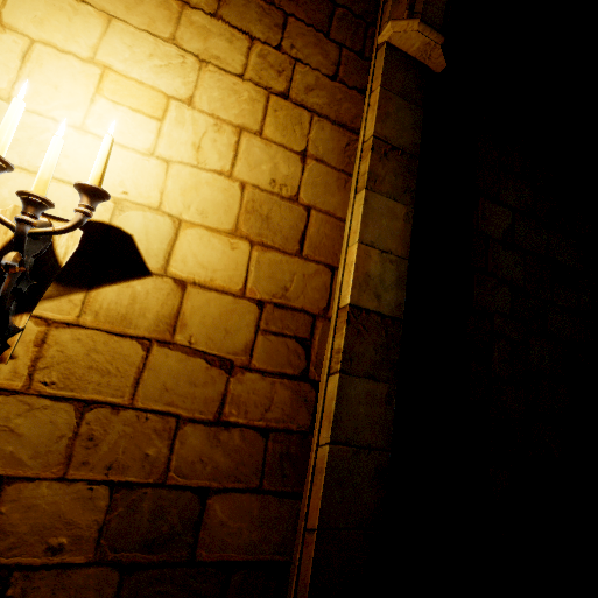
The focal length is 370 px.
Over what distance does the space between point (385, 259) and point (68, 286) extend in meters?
1.58

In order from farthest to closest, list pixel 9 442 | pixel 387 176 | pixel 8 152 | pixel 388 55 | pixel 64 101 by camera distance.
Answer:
pixel 388 55
pixel 387 176
pixel 64 101
pixel 8 152
pixel 9 442

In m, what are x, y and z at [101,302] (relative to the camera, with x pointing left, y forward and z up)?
(0.85, 1.62, -0.02)

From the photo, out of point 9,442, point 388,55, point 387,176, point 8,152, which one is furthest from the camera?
point 388,55

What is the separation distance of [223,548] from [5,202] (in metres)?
1.74

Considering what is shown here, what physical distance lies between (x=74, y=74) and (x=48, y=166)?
605mm

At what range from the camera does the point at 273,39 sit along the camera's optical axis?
88.7 inches

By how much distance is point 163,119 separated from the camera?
190 cm

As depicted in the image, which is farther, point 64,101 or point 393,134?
point 393,134

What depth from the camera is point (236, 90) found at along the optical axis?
2.08 metres

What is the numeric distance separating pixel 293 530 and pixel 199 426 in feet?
2.25

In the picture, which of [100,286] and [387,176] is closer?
[100,286]

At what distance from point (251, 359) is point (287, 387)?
233 mm

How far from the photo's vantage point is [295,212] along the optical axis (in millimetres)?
2079

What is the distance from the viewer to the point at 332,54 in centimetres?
242

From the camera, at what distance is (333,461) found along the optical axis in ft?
5.87

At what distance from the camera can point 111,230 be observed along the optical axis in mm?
1700

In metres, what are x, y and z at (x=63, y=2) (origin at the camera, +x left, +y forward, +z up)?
(1.11, 1.81, 1.39)

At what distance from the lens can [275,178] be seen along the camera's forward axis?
2072 mm

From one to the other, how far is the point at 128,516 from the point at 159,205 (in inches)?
53.9

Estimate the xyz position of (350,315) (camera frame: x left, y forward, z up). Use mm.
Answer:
(-274, 1979, -89)

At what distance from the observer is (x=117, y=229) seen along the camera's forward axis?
1.70m

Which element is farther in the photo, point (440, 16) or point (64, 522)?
point (440, 16)
